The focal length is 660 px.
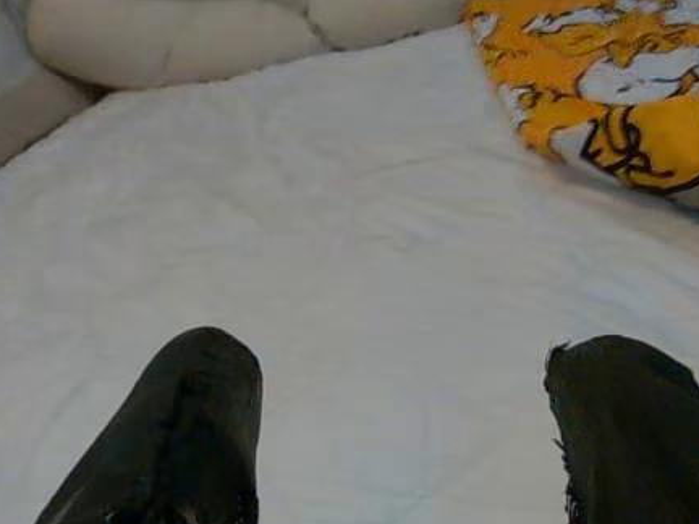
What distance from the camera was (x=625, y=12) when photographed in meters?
0.93

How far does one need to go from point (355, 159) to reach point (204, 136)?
27.3cm

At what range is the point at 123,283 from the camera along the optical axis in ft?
1.88

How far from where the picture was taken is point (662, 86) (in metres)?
0.66

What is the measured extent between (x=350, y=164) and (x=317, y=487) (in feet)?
1.40

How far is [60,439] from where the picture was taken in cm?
41.0

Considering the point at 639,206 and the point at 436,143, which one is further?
the point at 436,143

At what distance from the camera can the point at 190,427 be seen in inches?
2.89

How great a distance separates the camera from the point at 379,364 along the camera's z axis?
408 mm

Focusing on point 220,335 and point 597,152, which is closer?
point 220,335

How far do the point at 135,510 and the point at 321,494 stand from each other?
0.937 ft

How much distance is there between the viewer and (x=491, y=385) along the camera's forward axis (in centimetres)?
37.1

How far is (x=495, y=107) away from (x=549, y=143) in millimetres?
203

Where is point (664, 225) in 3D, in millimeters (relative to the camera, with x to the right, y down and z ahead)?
(225, -26, 470)

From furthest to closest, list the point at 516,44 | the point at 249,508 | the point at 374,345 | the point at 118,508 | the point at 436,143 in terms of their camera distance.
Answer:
1. the point at 516,44
2. the point at 436,143
3. the point at 374,345
4. the point at 249,508
5. the point at 118,508

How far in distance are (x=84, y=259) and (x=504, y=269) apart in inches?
15.70

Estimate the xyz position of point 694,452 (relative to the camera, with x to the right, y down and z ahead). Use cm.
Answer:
(3.6, 2.0, 6.7)

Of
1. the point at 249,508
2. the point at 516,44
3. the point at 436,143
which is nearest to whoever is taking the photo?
the point at 249,508

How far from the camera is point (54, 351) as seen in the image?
0.50m

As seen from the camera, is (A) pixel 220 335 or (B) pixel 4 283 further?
(B) pixel 4 283

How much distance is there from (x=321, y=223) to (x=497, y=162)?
0.18 m

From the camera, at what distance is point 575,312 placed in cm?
41.0

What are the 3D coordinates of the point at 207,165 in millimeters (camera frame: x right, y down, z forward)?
(-167, -113, 787)
